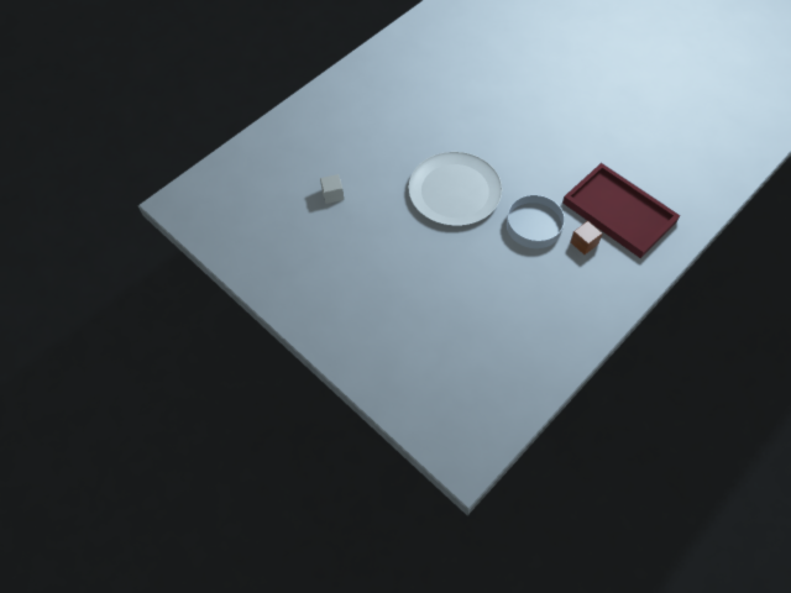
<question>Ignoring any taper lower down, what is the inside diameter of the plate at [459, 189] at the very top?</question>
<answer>14.7 cm.</answer>
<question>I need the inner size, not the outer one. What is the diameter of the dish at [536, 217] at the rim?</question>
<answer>8.5 cm.</answer>
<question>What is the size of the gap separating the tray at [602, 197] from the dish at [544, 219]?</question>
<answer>2.1 cm.</answer>
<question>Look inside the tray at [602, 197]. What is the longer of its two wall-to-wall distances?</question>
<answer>13.7 cm.</answer>
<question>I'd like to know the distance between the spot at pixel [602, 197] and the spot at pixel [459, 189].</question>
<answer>22.7 cm.</answer>
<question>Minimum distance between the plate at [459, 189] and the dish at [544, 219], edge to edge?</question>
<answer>2.1 cm.</answer>
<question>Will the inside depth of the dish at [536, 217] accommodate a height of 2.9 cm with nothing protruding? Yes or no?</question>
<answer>No.</answer>
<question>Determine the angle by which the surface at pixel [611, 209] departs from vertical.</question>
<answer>90 degrees.</answer>
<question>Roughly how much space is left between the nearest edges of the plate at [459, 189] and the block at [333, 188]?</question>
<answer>10.4 cm.</answer>
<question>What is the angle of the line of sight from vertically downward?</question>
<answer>30 degrees.</answer>
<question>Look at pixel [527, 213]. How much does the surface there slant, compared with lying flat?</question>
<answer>0 degrees.</answer>
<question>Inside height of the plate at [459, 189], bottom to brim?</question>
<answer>0.8 cm.</answer>
